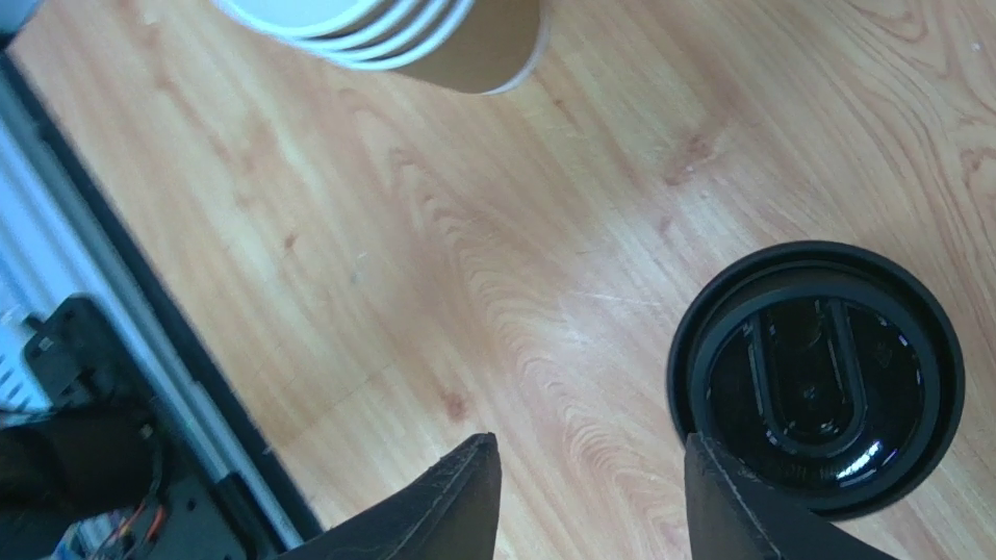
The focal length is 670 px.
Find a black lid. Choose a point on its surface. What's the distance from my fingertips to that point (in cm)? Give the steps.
Where the fingertips would meet: at (589, 449), depth ≈ 14.9 cm
Black lid: at (815, 376), depth ≈ 19.6 cm
Forward = object depth - fingertip depth = 19.6 - 14.9 = 4.7 cm
Right of the fingertips ≈ 6.6 cm
Down from the fingertips ≈ -1.6 cm
Distance = √(forward² + right² + down²) = √(4.7² + 6.6² + (-1.6)²) = 8.3 cm
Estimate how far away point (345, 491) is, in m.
0.382
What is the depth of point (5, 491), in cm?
30.0
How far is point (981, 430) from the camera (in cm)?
28.1
